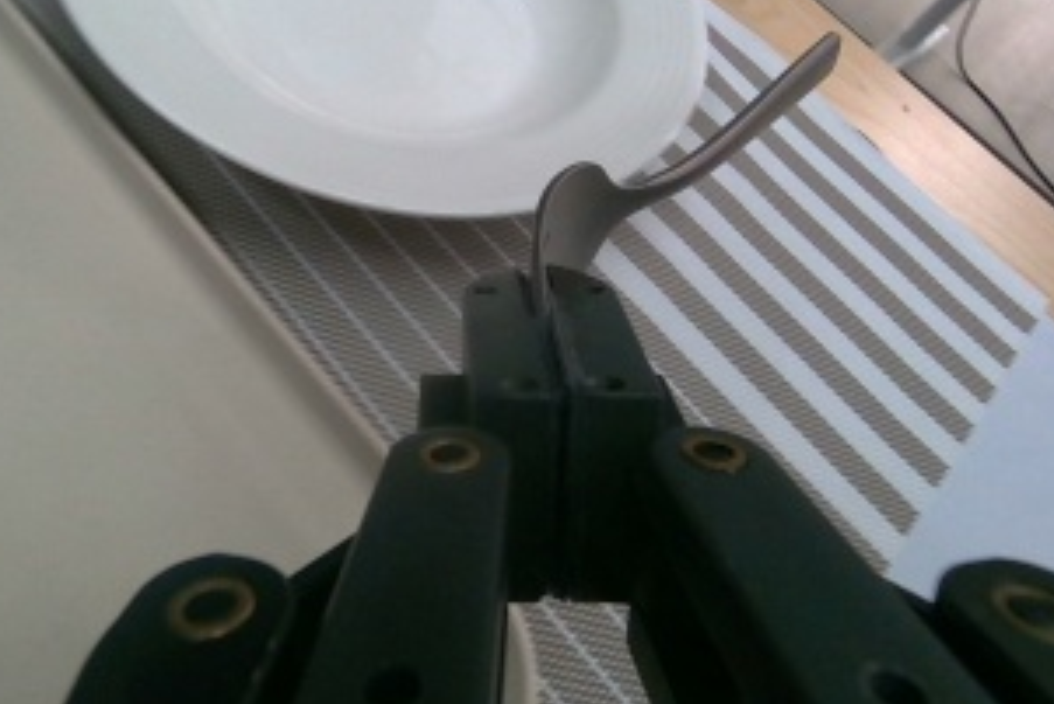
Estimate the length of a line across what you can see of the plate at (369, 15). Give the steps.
Physical size ~ 18.6 cm
Edge pixels: (89, 43), (705, 43)
Size in the image = 705 - 89 = 616 px
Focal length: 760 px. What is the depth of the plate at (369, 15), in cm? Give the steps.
Distance = focal length * physical size / size in the image = 760 * 18.6 / 616 = 22.9 cm
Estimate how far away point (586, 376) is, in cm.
8.3
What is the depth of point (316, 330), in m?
0.204
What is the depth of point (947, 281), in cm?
28.3
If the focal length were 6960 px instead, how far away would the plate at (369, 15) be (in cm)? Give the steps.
Distance = focal length * physical size / size in the image = 6960 * 18.6 / 616 = 210.2 cm
